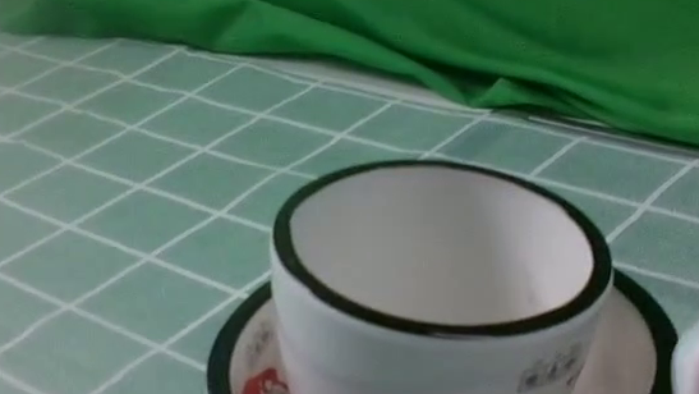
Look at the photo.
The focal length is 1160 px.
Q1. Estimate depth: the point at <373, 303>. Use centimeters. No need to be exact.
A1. Around 29 cm

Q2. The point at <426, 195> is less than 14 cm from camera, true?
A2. No

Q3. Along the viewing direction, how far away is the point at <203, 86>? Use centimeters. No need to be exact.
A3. Around 58 cm

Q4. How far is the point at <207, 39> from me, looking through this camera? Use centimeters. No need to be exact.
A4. Around 61 cm

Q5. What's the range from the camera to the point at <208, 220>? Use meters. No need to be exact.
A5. Around 0.46 m

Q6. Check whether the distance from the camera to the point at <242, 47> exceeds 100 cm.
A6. No

